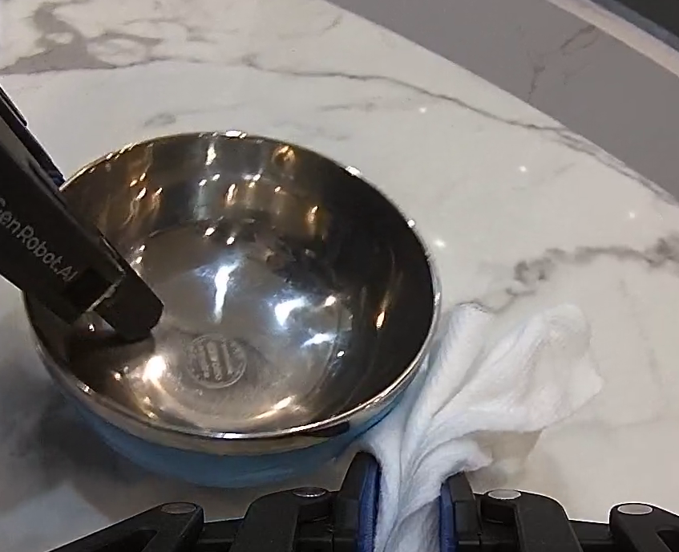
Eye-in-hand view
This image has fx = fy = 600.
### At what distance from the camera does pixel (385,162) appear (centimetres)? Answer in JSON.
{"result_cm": 36.5}

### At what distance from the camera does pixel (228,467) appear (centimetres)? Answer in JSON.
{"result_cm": 13.4}

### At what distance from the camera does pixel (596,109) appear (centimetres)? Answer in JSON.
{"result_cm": 128.1}

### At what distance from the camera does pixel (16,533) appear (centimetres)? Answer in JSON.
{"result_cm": 16.7}

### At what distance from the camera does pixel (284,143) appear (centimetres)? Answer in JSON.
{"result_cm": 20.6}

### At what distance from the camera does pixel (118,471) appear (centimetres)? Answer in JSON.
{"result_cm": 19.3}

